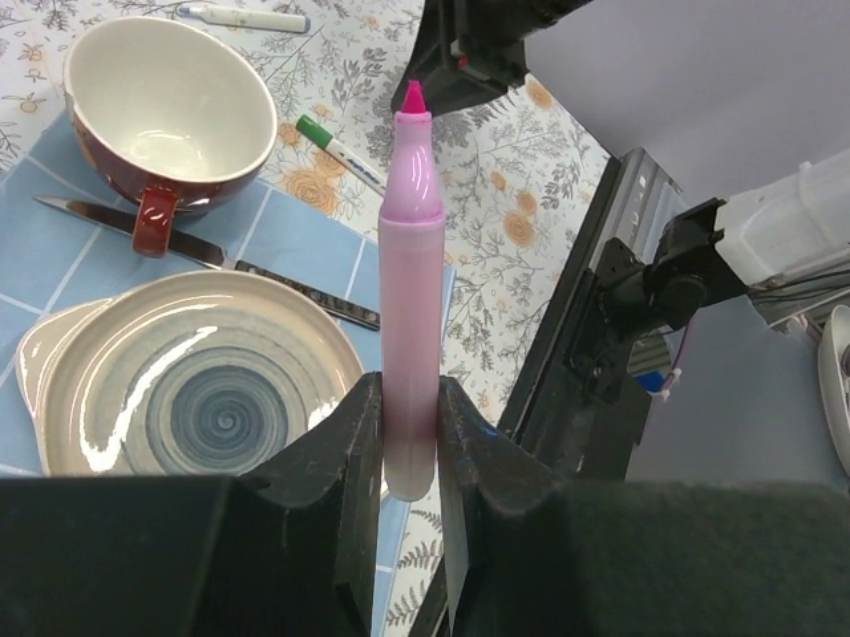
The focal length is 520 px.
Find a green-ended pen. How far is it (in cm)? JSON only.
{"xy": [308, 126], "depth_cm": 42.5}
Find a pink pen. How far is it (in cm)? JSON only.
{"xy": [412, 219], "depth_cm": 10.4}
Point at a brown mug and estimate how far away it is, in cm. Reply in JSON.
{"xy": [173, 113], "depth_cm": 34.4}
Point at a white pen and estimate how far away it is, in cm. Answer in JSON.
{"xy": [284, 25], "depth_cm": 45.2}
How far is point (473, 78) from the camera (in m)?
0.392
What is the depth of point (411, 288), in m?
0.112
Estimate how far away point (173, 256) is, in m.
0.337
